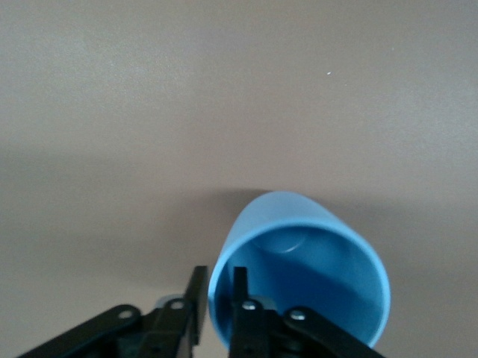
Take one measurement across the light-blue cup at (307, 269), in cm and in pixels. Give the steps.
Physical span: about 7.2 cm
Opposite edges: (213, 269), (384, 269)
Span in pixels = 384 - 213 = 171 px
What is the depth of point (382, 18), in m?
0.203
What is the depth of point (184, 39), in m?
0.205
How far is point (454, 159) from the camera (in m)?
0.219
